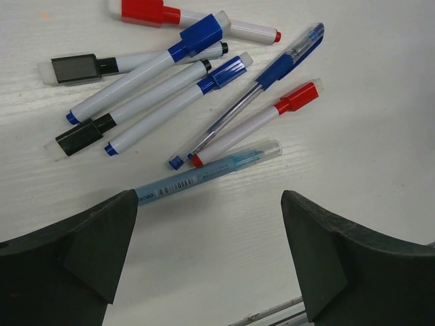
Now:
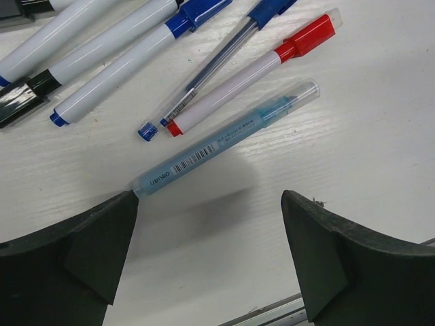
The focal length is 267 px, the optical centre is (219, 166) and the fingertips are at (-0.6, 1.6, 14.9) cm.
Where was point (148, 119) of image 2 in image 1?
[177, 153]
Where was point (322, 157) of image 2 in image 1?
[306, 187]
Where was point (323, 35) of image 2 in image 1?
[310, 97]
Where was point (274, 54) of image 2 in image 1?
[274, 109]
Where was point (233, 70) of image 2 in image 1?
[243, 118]
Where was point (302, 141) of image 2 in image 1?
[292, 174]
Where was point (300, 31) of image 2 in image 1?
[293, 93]
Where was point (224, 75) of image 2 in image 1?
[236, 121]
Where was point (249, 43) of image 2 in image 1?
[256, 99]
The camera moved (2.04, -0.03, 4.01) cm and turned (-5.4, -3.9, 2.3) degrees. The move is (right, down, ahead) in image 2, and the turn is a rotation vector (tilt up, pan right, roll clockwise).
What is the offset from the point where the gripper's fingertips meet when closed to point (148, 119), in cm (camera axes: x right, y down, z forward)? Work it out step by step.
In image 1: (177, 153)
Lens distortion: small
Without the rotation = (177, 153) rotated by (5.4, 3.9, -2.3) degrees = (194, 129)
Parallax in x = 194 − 148 = 46 px
Pixels from centre = 194 − 219 = -25 px
Depth = (focal length × move right − pixels from centre × move ahead) ÷ parallax = (267 × 2.04 − (-25) × 4.01) ÷ 46 = (544.68 − (-100.25)) ÷ 46 = 644.93 ÷ 46 = 14.0 cm
Right of the camera = (x − centre x) × depth ÷ focal length = (148 − 219) × 14.0 ÷ 267 = -3.7 cm
Down from the camera = (y − centre y) × depth ÷ focal length = (119 − 166) × 14.0 ÷ 267 = -2.5 cm
From the fingertips = (right, down, depth) − fingertips = (-3.7, -2.5, 14.0) − (-0.6, 1.6, 14.9) = (-3.1, -4.1, -0.9) cm
Between the fingers? no
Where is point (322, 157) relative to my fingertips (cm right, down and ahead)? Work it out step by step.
In image 1: (306, 187)
Lens distortion: small
Without the rotation = (306, 187) rotated by (5.4, 3.9, -2.3) degrees = (327, 158)
Parallax in x = 327 − 322 = 5 px, too small to triangulate
Estimated depth ≈ 17.6 cm
Right of the camera = (x − centre x) × depth ÷ focal length = (322 − 219) × 17.6 ÷ 267 = 6.8 cm
Down from the camera = (y − centre y) × depth ÷ focal length = (157 − 166) × 17.6 ÷ 267 = -0.6 cm
From the fingertips = (right, down, depth) − fingertips = (6.8, -0.6, 17.6) − (-0.6, 1.6, 14.9) = (7.4, -2.2, 2.7) cm
Between the fingers? no
